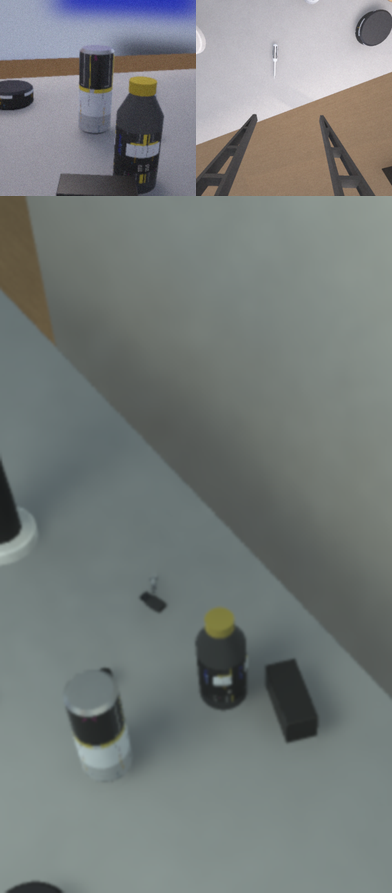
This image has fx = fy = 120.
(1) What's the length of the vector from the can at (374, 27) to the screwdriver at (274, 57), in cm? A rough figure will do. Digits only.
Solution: 28
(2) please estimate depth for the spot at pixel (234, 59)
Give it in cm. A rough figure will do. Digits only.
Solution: 39
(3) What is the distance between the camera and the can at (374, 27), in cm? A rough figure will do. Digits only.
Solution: 32
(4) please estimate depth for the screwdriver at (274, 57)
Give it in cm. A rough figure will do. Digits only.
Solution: 37
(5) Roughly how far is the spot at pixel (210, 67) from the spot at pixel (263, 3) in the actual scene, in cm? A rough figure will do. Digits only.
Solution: 26
